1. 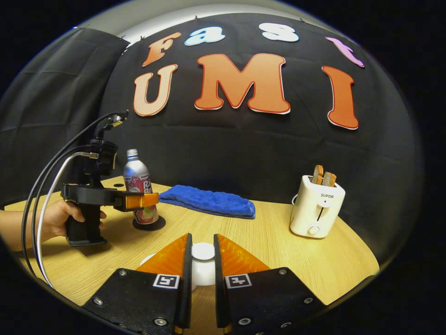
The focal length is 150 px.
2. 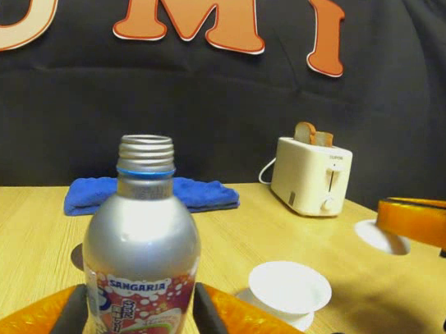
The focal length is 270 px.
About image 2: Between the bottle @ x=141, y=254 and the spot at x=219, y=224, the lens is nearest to the bottle @ x=141, y=254.
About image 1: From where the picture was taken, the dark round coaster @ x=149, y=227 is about 33.7 cm away.
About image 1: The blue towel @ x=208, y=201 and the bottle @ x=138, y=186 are 29.5 cm apart.
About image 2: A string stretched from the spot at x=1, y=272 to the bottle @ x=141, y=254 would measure 24.1 cm.
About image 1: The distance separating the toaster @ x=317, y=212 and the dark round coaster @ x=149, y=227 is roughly 44.1 cm.
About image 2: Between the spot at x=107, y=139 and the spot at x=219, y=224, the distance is 31.3 cm.
